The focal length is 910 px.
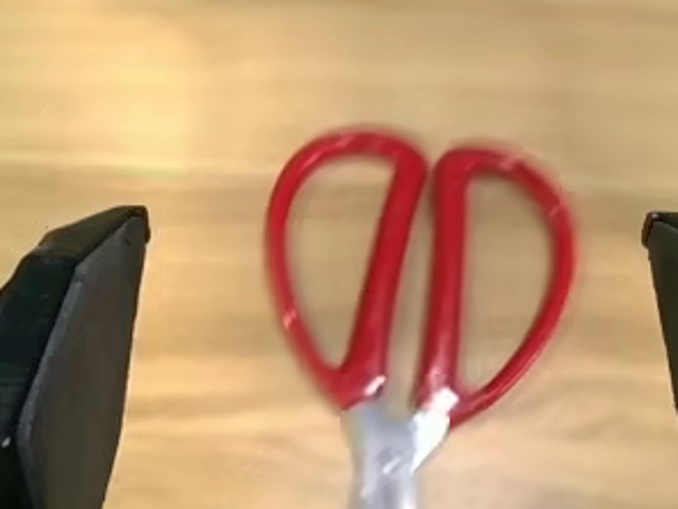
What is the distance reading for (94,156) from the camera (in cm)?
27.1

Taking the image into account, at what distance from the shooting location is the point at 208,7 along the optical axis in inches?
11.75

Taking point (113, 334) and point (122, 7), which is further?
point (122, 7)

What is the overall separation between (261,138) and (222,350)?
70 millimetres

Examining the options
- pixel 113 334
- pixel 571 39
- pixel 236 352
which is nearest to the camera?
pixel 113 334

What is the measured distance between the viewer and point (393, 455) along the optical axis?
0.238 m

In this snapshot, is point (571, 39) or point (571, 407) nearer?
point (571, 407)

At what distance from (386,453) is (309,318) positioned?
43 millimetres

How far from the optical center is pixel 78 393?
0.096m

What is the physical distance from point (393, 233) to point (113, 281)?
0.159 m

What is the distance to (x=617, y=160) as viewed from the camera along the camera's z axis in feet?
0.934

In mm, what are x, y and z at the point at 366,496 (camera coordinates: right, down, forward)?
(6, 61, 233)

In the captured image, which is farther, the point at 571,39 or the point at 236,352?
the point at 571,39

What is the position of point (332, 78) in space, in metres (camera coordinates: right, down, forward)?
(-0.003, -0.058, 0.290)

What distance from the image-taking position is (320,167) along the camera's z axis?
27.5cm

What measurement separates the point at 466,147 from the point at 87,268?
0.192 metres

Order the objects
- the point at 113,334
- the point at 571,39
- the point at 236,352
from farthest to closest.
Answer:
1. the point at 571,39
2. the point at 236,352
3. the point at 113,334

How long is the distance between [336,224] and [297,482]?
0.075 meters

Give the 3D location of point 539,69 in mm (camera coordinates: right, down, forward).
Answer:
(67, -62, 298)

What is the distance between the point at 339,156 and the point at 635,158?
0.311 feet

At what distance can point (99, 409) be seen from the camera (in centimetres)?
10.5

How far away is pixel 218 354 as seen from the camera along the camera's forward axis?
24.8 cm

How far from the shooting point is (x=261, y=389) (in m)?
0.244
